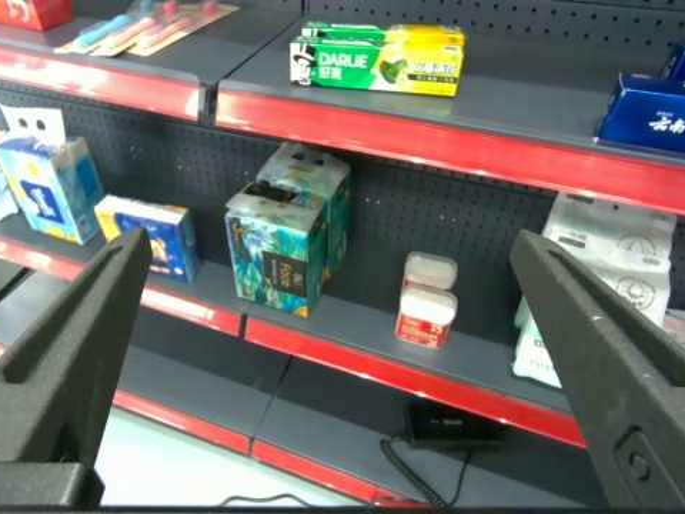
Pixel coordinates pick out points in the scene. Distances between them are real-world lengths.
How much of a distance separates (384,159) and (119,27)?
0.444 meters

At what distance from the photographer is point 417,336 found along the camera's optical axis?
742mm

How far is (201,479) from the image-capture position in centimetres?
97.5

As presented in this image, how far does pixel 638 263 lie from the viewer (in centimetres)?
73.2

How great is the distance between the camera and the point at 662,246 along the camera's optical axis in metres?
0.738

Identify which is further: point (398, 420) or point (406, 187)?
point (398, 420)

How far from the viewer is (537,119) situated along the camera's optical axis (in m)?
0.489

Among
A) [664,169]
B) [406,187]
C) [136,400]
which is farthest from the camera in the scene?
[136,400]

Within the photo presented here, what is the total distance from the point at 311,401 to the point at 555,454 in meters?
0.520

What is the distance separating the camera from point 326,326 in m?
0.758

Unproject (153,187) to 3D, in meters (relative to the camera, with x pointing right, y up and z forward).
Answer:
(-0.403, 0.148, 0.971)

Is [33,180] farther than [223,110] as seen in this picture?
Yes

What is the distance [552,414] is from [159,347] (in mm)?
819

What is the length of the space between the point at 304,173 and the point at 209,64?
0.243 m

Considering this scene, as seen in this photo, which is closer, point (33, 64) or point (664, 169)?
point (664, 169)

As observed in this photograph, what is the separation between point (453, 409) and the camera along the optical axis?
1.032 metres

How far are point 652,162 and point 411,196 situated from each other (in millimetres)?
422

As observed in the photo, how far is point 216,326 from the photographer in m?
0.765

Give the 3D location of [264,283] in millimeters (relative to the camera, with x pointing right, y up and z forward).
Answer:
(-124, -42, 738)

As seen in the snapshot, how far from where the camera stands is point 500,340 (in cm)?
77.6

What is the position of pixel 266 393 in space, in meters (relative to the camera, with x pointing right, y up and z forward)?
(-0.169, -0.301, 1.019)

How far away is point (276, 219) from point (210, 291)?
20.9cm

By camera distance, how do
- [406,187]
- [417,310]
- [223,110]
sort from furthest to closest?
[406,187], [417,310], [223,110]
